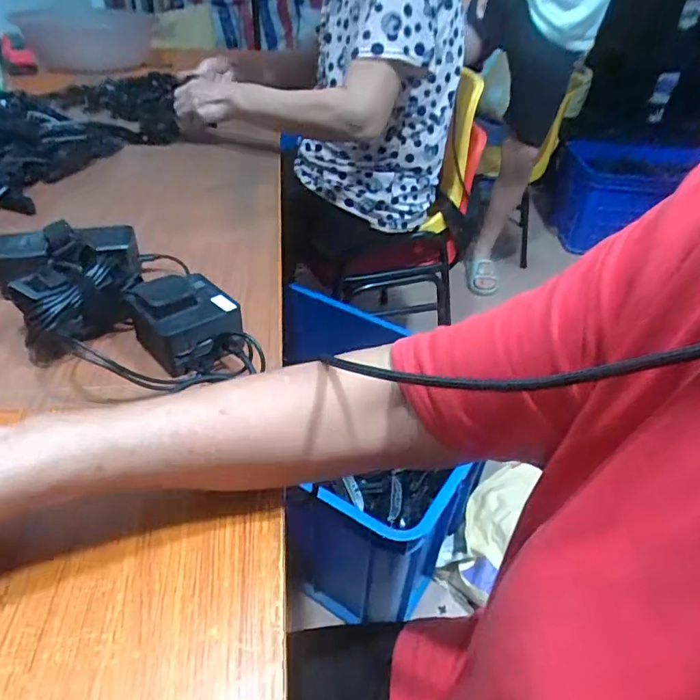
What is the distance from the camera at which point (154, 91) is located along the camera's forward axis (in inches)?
43.83

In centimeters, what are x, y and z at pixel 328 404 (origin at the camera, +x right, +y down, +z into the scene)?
(-1.3, 3.3, 31.0)

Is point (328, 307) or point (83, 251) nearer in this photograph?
point (83, 251)

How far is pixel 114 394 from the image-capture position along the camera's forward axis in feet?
1.341

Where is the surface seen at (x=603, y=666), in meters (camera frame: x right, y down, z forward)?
(0.105, 0.131, 0.211)

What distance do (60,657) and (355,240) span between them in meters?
0.895

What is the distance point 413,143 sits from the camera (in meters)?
0.973

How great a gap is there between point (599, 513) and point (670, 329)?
0.280ft

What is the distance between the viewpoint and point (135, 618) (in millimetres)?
279

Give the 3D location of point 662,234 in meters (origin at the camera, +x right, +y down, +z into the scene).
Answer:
(0.130, -0.048, 0.212)

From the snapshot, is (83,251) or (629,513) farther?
(83,251)

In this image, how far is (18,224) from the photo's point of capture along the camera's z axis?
66.0 centimetres

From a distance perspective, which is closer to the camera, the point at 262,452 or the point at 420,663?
the point at 262,452

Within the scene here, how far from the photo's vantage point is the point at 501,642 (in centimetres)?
25.3

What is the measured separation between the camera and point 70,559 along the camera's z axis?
0.999ft

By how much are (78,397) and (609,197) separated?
2328mm

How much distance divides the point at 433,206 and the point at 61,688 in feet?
3.362

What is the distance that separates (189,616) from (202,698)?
0.042 meters

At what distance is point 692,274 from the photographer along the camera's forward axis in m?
0.199

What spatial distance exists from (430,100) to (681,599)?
3.073 feet

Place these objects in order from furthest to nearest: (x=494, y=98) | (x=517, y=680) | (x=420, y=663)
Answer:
(x=494, y=98), (x=420, y=663), (x=517, y=680)

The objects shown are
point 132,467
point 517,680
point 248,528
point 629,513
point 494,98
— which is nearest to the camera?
point 629,513

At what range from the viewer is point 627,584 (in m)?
0.210
